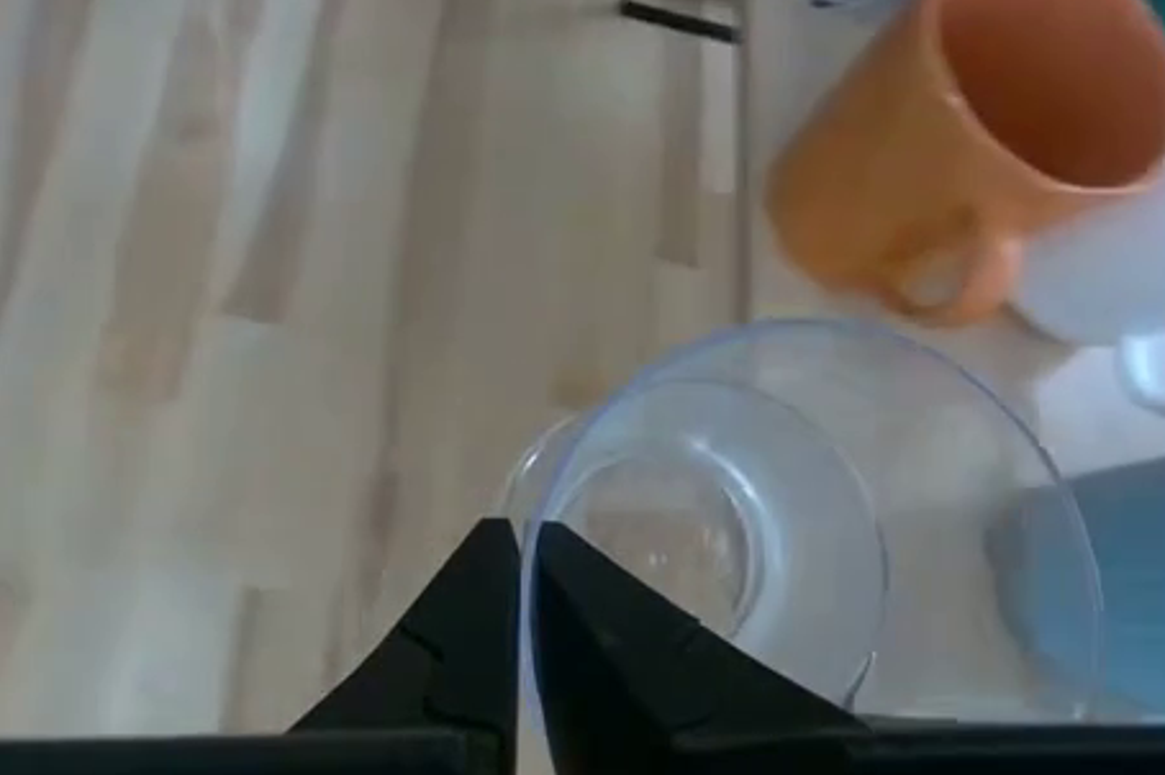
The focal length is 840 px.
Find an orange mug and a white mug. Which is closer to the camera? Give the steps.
Orange mug: pixel (930, 134), depth ~ 23.6 cm
White mug: pixel (1158, 263), depth ~ 27.0 cm
Comparison: 23.6 < 27.0
Closer to the camera: orange mug
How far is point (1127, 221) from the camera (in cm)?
26.9
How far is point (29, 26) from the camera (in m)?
0.43
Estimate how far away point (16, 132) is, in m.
0.41
